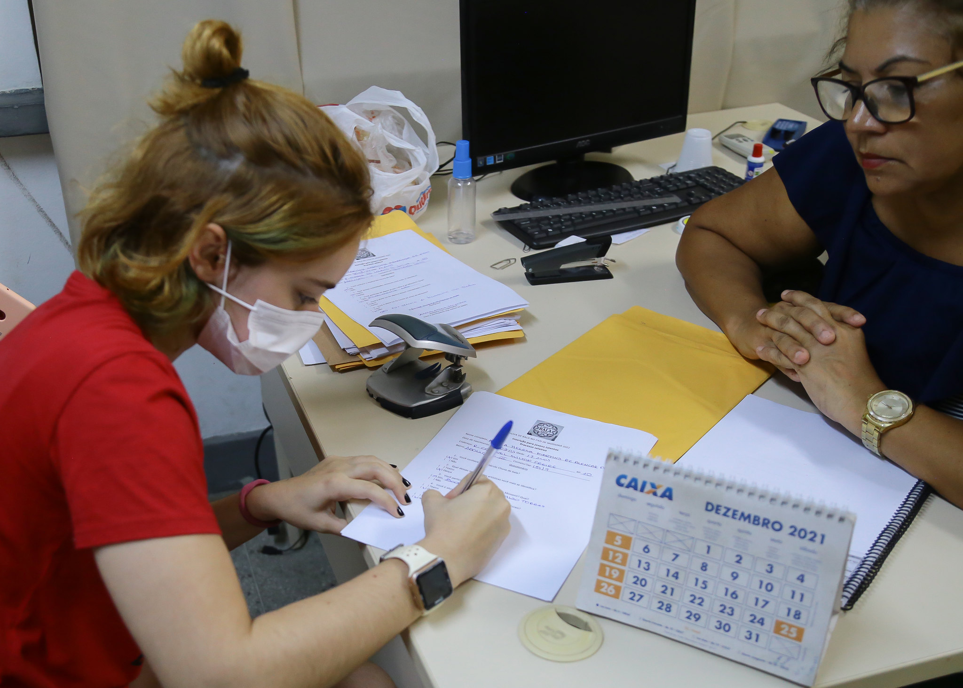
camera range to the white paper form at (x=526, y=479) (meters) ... 1.10
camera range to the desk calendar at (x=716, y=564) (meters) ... 0.91
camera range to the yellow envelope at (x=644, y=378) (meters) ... 1.27
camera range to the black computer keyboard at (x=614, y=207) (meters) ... 1.66
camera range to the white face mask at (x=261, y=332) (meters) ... 1.07
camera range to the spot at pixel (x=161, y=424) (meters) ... 0.92
